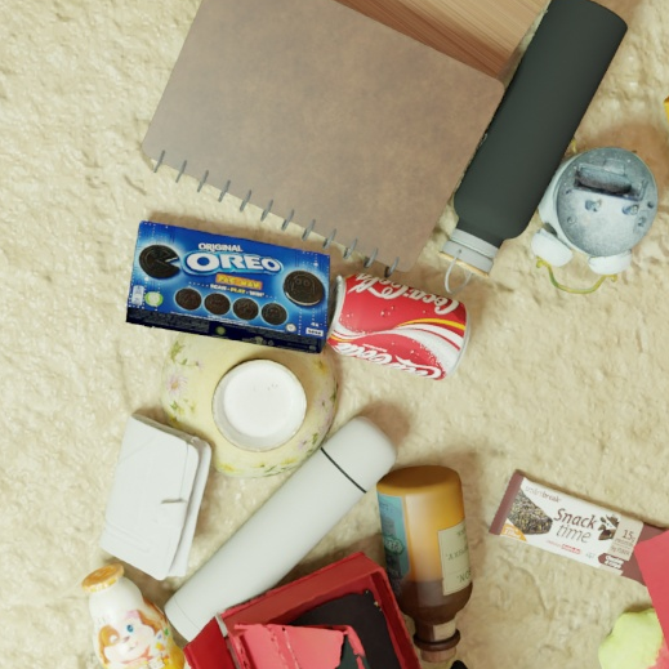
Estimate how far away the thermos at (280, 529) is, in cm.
94.2
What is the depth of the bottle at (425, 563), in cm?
95.5
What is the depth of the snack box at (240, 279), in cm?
88.8
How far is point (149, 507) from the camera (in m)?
0.901
